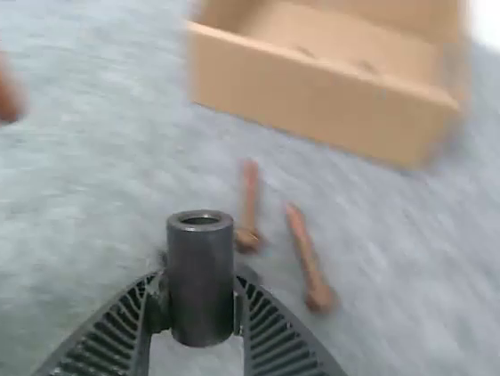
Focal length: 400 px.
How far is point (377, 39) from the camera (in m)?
0.403
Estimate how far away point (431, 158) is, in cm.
32.4
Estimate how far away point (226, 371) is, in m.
0.227
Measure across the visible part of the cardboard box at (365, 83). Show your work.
Actual size ≈ 19.8 cm
Endpoints: (191, 83), (465, 83)
Apparent size = 465 − 191 = 274 px
